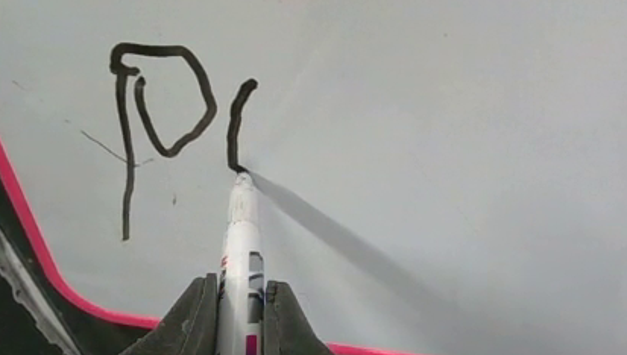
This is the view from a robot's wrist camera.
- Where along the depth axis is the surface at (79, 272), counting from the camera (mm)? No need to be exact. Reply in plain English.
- As far as I can tell, the surface at (79, 272) is 237 millimetres from the camera.
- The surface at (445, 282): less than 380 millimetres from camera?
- yes
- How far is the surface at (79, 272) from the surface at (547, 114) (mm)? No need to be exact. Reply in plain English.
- In the real scene, the surface at (79, 272) and the surface at (547, 114) are separated by 168 millimetres, point to point.
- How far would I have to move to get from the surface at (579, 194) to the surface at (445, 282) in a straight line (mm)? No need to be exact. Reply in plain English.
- Taking depth into account, the surface at (579, 194) and the surface at (445, 282) are 49 millimetres apart.
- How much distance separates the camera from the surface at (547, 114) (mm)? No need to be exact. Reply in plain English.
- As far as I can tell, the surface at (547, 114) is 162 millimetres from the camera.
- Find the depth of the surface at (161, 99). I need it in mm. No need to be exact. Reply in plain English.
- The depth of the surface at (161, 99) is 181 millimetres.
